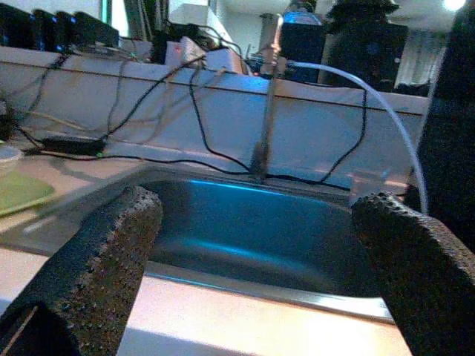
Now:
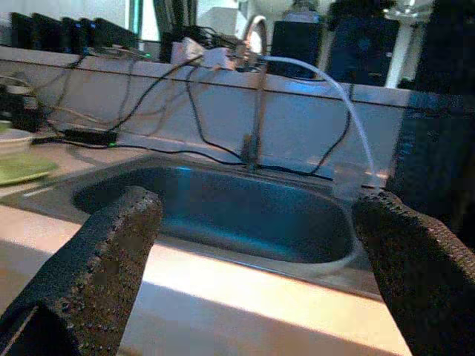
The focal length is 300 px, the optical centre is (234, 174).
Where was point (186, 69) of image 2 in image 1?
[188, 72]
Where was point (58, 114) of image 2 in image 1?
[33, 120]
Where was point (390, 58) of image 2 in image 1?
[398, 63]
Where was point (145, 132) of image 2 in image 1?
[137, 140]
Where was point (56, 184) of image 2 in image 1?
[58, 211]
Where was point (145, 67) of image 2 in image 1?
[138, 68]
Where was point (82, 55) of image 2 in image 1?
[64, 54]
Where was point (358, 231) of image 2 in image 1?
on the gripper
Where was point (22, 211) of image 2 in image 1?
[30, 254]
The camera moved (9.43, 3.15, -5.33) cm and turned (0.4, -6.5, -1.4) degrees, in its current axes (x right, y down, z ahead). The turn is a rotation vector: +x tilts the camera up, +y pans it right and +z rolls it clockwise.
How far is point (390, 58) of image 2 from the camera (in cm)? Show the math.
In image 1: (398, 63)
Lens distortion: small
With the camera's turn undone = (398, 63) rotated by (-0.4, 6.5, 1.4) degrees = (448, 62)
Disparity in x = 448 - 390 = 58 px
Pixels from centre = 448 - 234 = 214 px
Depth = (focal length * move right - pixels from centre * move ahead) / disparity = (300 * 9.43 - 214 * (-5.33)) / 58 = (2829 - (-1140.62)) / 58 = 3969.62 / 58 = 68.4 cm
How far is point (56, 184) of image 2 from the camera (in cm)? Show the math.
In image 1: (58, 211)
Lens distortion: small
With the camera's turn undone = (58, 211) rotated by (-0.4, 6.5, 1.4) degrees = (100, 207)
Disparity in x = 100 - 56 = 44 px
Pixels from centre = 100 - 234 = -134 px
Depth = (focal length * move right - pixels from centre * move ahead) / disparity = (300 * 9.43 - (-134) * (-5.33)) / 44 = (2829 - 714.22) / 44 = 2114.78 / 44 = 48.1 cm
